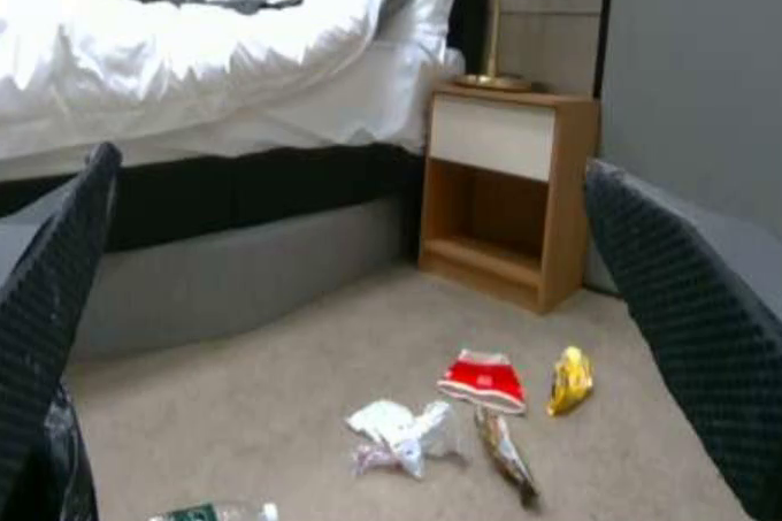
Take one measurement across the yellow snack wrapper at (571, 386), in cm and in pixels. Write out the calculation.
Actual span ~ 13.2 cm
Edges: (567, 412), (578, 349)
Apparent span = sqrt((578 - 567)**2 + (412 - 349)**2) = 64 px
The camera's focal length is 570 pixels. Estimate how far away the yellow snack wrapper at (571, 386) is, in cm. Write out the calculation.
Depth = focal length * actual span / apparent span = 570 * 13.2 / 64 = 117.6 cm
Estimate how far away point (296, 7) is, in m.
1.29
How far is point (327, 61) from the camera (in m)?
1.27
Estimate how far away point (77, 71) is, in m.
0.90
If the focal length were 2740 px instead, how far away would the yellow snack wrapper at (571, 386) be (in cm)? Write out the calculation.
Depth = focal length * actual span / apparent span = 2740 * 13.2 / 64 = 565.1 cm
